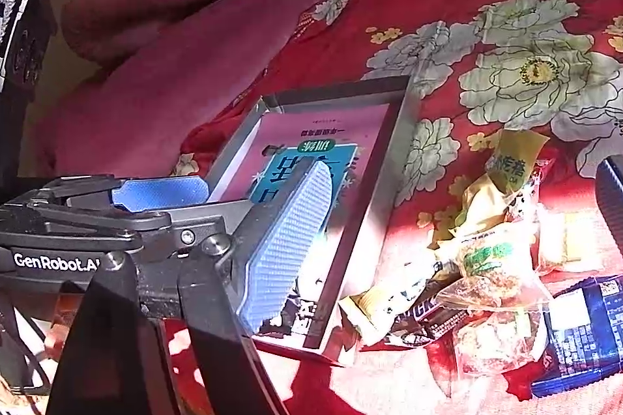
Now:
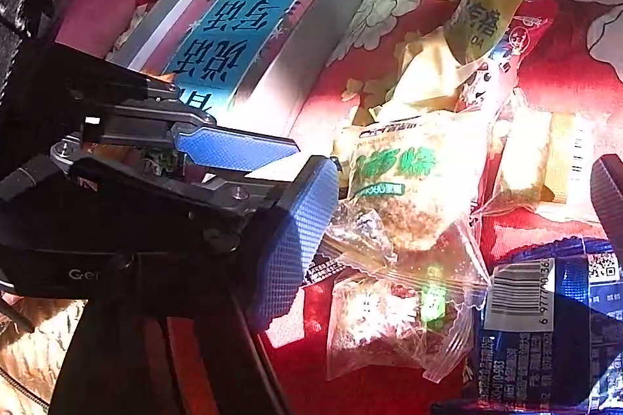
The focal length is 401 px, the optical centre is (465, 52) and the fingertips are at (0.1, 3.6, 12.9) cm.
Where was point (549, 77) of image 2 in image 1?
[557, 193]
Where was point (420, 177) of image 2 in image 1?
[506, 257]
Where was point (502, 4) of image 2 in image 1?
[525, 156]
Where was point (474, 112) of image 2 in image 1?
[520, 221]
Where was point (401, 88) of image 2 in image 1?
[470, 215]
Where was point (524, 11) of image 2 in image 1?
[538, 158]
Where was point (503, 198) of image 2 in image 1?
[544, 265]
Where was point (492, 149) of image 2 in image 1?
[531, 241]
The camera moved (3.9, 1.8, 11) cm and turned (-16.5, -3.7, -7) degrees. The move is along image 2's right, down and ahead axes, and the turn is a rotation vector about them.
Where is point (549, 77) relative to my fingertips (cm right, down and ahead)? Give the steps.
In image 1: (557, 193)
Lens distortion: too large to triangulate
Depth ≈ 17.6 cm
Right of the camera = (x - centre x) · depth / focal length = (549 - 465) · 17.6 / 401 = 3.7 cm
Down from the camera = (y - centre y) · depth / focal length = (77 - 52) · 17.6 / 401 = 1.1 cm
Offset = (right, down, depth) - fingertips = (3.7, 1.1, 17.6) - (0.1, 3.6, 12.9) = (3.6, -2.5, 4.7) cm
Is that point where the fingertips would close? no
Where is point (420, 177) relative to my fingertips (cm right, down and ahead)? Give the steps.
In image 1: (506, 257)
Lens distortion: significant, but it mostly cancels in the depth
Corrected for the turn = (506, 257) rotated by (16.5, 3.7, 7) degrees = (511, 132)
Parallax in x = 511 - 420 = 91 px
Pixels from centre = 511 - 465 = 46 px
Depth = (focal length · move right - pixels from centre · move ahead) / parallax = (401 · 3.9 - 46 · 11) / 91 = (1563.9 - 506) / 91 = 1057.9 / 91 = 11.6 cm
Right of the camera ≈ -1.4 cm
Down from the camera ≈ 3.7 cm
Offset = (right, down, depth) - fingertips = (-1.4, 3.7, 11.6) - (0.1, 3.6, 12.9) = (-1.5, 0.1, -1.3) cm
Is that point where the fingertips would close? yes
